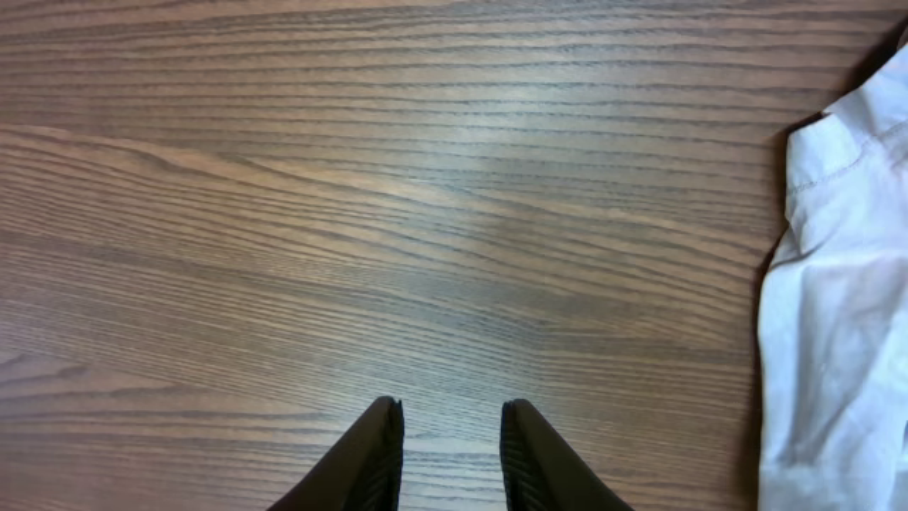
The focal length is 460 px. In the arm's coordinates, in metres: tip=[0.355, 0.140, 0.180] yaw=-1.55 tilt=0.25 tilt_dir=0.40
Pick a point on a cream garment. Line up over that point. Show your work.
Cream garment: pixel (833, 300)
Where the gripper would land: (480, 250)
Gap right in the picture ≈ 0.186 m
Gap up in the picture ≈ -0.017 m
Picture right, in the arm's axes = (cos(yaw), sin(yaw)) = (cos(-1.55), sin(-1.55)) = (0.021, -1.000)
Picture up, in the arm's axes = (-sin(yaw), cos(yaw)) = (1.000, 0.021)
Move = gap right · picture right + gap up · picture up = 0.186 · (0.021, -1.000) + (-0.017) · (1.000, 0.021) = (-0.013, -0.186) m
New position = tip + move = (0.355, 0.140) + (-0.013, -0.186) = (0.342, -0.046) m
Length of the move = √((-0.013)² + (-0.186)²) = 0.186 m
Lined up before the move (within 0.02 m)? 0.186 ≥ 0.02, so no
